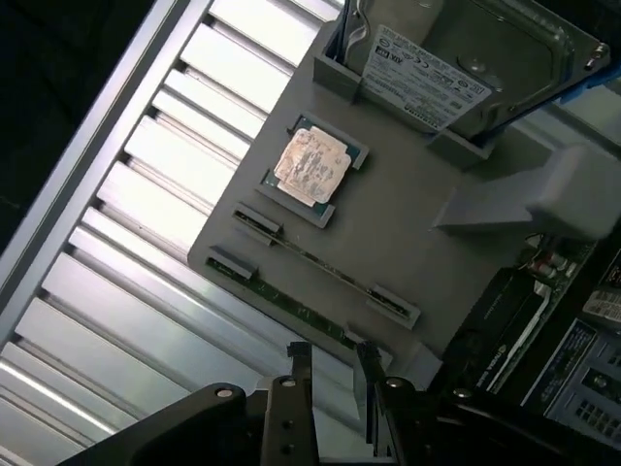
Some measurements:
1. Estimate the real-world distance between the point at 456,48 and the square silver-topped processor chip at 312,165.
~11.9 cm
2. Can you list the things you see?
I see a hard drive, a processor chip, two thin green circuit boards that look like memory sticks, a grey holder with slots, some dark electronic parts at the right, and black gripper fingers.
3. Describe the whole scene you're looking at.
A grey holder sits on slatted metal, with computer parts standing or lying in its slots, including a chip, thin boards and a hard drive. More dark electronics are crowded along the right side, and a black gripper reaches in from the bottom. The upper left corner is dark.
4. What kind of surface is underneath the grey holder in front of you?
It rests on a slatted, silvery metal surface.
